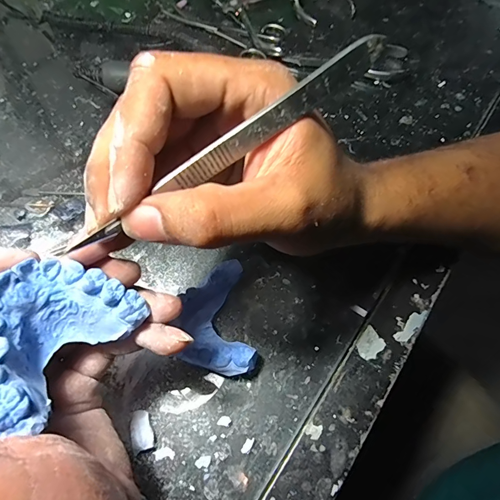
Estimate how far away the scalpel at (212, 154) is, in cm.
13.0
